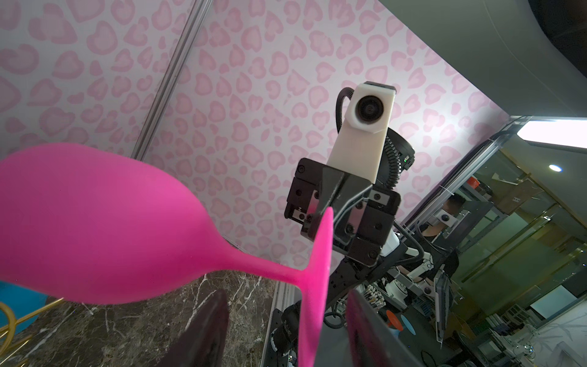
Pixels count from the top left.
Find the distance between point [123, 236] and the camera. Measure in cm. About 9.9 centimeters.
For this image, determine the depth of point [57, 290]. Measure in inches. Somewhere near 3.9 inches.
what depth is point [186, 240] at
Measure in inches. Its depth is about 4.3 inches.
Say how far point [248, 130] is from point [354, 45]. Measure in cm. Roughly 45.6 centimeters.
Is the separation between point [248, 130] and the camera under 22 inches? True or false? false
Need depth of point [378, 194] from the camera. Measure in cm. 19.9 centimeters from the camera.
